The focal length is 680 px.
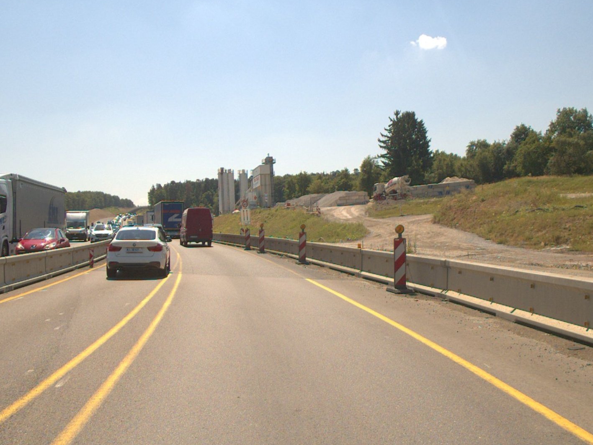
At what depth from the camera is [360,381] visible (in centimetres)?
666

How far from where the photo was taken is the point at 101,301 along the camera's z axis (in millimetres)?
14033

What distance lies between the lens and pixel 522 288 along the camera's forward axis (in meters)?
10.8

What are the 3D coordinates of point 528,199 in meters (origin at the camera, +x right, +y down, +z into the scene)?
(18.03, -1.71, 53.14)

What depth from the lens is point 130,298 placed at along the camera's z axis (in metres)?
14.6

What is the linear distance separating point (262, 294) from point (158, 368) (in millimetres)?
7905

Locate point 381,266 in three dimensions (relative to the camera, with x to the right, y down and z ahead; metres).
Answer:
(2.29, 1.14, 18.35)

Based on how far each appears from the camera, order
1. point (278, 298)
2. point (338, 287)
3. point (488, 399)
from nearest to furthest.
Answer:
point (488, 399)
point (278, 298)
point (338, 287)

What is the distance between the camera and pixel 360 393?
20.2ft

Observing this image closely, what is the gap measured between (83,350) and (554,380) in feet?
18.0

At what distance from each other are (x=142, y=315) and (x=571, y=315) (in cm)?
688

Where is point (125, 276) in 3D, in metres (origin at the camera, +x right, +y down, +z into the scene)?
(-5.37, 1.63, 21.09)

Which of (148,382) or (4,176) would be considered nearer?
(148,382)

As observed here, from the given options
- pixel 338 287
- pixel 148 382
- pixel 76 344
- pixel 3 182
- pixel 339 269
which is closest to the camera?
pixel 148 382

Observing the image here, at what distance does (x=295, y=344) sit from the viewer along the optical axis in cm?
884

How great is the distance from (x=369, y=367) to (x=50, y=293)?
1084 centimetres

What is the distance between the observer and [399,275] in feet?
51.4

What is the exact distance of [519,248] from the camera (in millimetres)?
40918

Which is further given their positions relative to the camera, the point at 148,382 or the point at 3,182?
the point at 3,182

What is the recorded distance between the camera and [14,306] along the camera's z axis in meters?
13.3

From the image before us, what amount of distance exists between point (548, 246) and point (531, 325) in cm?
3162

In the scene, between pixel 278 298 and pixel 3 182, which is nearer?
pixel 278 298

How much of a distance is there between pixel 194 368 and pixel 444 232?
4720 centimetres
